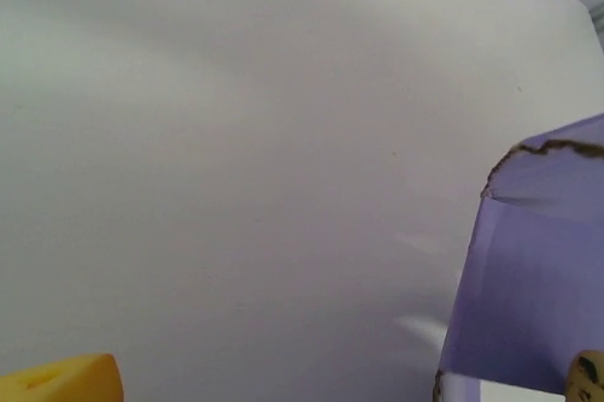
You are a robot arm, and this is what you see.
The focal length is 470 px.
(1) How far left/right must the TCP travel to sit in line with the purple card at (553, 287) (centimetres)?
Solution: right: 5.1
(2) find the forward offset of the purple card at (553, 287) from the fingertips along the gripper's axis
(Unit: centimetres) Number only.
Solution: 2.8
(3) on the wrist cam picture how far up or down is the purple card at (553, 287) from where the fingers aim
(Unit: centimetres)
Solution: up: 0.2
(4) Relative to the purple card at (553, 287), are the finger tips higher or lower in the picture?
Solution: lower
